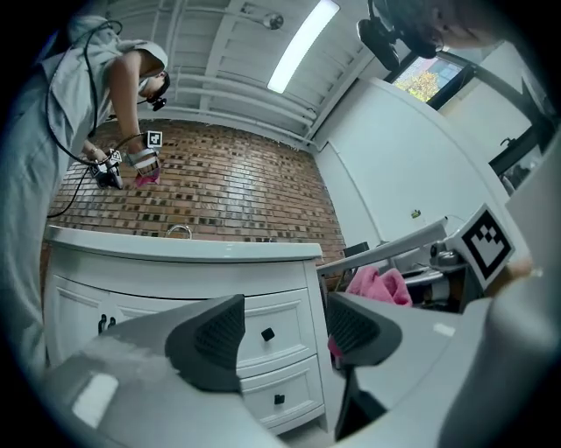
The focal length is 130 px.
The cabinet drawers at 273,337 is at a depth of 29 cm.
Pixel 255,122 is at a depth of 147 cm.
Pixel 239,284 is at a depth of 33 cm.
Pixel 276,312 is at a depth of 34 cm.
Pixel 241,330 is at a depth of 10 cm.
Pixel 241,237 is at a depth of 90 cm.
